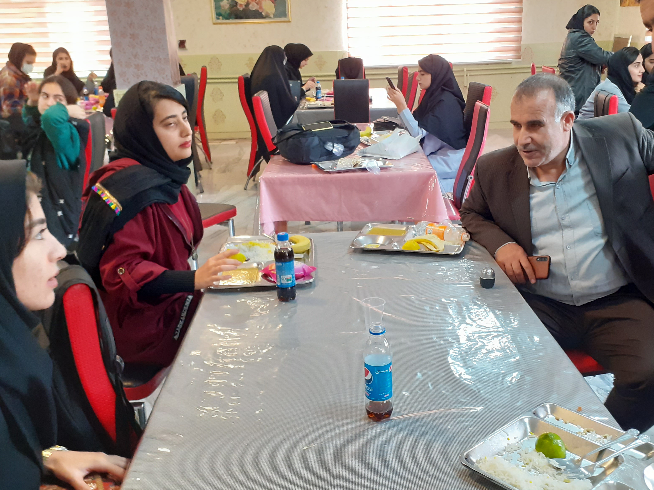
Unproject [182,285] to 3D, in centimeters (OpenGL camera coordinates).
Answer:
(-42, -12, -179)

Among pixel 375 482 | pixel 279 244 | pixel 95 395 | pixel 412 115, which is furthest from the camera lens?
pixel 412 115

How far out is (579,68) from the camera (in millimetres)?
5688

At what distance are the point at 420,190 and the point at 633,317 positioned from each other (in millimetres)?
1419

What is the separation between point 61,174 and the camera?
10.7ft

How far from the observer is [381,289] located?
166 centimetres

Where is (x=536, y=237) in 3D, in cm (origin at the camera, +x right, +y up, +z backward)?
(67, 2, -190)

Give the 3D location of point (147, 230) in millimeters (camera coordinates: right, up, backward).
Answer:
(-554, 46, -1915)

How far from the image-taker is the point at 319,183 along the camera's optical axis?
117 inches

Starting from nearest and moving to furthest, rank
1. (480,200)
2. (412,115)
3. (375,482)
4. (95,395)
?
1. (375,482)
2. (95,395)
3. (480,200)
4. (412,115)

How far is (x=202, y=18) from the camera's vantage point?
797cm

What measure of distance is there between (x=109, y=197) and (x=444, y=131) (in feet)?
8.42

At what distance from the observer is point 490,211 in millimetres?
2005

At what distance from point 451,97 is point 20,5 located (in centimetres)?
662

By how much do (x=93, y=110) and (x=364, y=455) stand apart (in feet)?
16.7

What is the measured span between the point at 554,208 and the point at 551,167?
138 millimetres

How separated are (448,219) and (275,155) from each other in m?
1.44

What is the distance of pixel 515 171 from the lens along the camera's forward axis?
193 cm

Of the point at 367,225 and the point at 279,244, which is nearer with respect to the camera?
the point at 279,244

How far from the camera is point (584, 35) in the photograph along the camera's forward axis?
18.2 ft

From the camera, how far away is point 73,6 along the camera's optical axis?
8040 mm

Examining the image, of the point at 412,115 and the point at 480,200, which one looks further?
the point at 412,115
